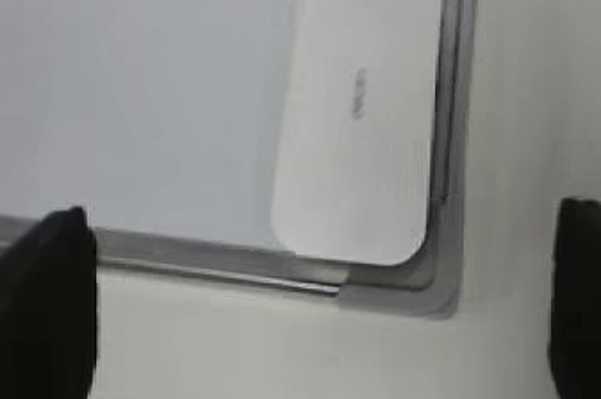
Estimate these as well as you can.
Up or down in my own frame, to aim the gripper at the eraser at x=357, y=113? down
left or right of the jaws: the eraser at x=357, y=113 right
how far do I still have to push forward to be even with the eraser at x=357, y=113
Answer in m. 0.230
